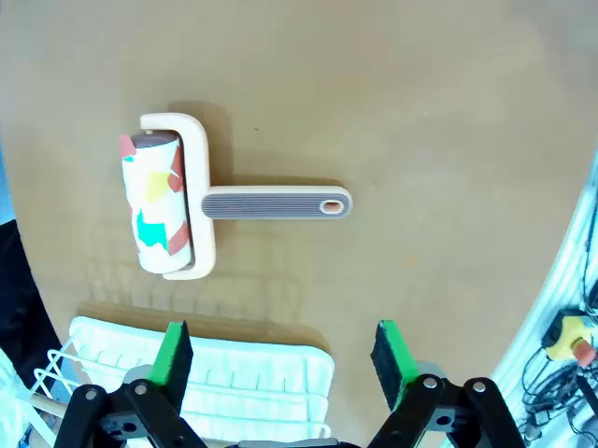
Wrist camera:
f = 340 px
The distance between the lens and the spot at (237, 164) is 10 inches.
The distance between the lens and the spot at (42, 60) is 9 inches.
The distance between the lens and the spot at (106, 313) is 14 inches.
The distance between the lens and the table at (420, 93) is 9 inches.
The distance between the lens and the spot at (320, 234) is 11 inches.
